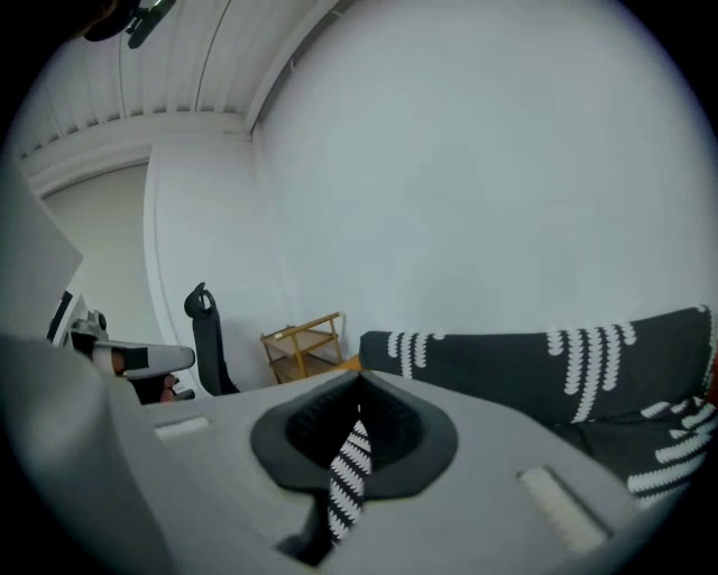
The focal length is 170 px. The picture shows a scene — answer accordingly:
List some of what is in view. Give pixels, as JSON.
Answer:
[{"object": "black-and-white cover", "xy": [561, 359]}]

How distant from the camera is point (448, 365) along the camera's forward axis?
1.601 ft

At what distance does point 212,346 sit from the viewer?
2.039ft
